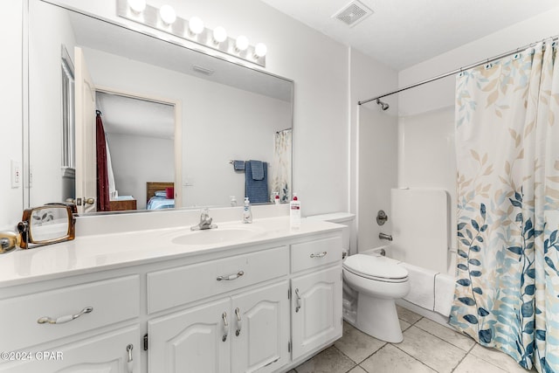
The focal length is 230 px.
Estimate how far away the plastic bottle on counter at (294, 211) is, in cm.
138.6
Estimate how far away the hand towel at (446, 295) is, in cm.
172.8
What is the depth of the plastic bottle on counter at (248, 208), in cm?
150.7
